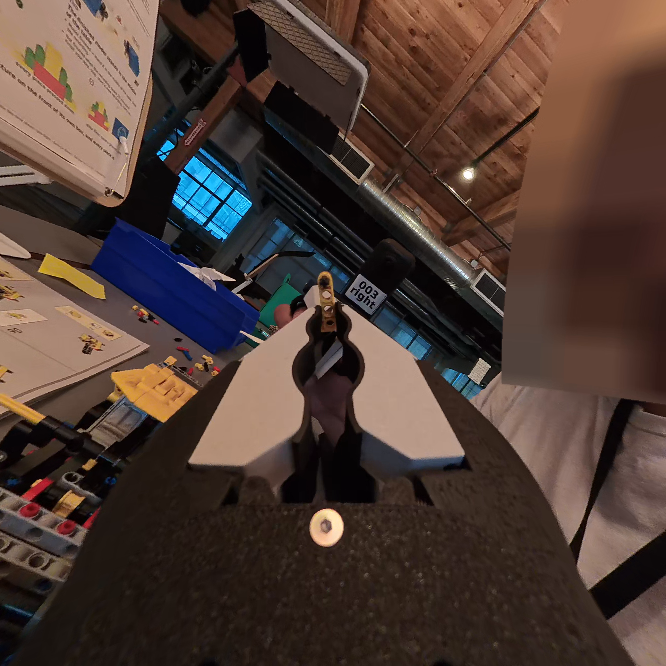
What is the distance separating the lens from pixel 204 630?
0.128 ft

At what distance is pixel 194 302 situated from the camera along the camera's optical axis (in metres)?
0.520

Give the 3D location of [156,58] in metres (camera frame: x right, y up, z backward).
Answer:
(-2.551, 3.974, -4.049)

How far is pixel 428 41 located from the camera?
246.9 cm

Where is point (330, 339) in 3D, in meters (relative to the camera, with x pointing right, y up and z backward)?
(-0.002, -0.005, -0.219)

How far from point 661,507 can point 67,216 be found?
4501 mm

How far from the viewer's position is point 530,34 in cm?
201.3

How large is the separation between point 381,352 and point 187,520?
7.0 cm

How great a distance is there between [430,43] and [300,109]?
2.730m

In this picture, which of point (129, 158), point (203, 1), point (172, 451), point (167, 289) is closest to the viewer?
point (172, 451)

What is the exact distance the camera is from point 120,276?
1.657ft

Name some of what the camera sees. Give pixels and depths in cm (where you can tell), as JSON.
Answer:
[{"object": "half-built model", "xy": [151, 389], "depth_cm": 18.3}, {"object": "small yellow beam", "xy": [326, 301]}]

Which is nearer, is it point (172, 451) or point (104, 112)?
point (172, 451)

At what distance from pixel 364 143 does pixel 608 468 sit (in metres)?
4.878

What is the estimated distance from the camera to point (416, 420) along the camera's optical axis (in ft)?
0.244

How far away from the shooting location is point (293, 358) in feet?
0.314

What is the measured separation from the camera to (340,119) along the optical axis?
78.1cm

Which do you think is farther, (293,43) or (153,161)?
(153,161)
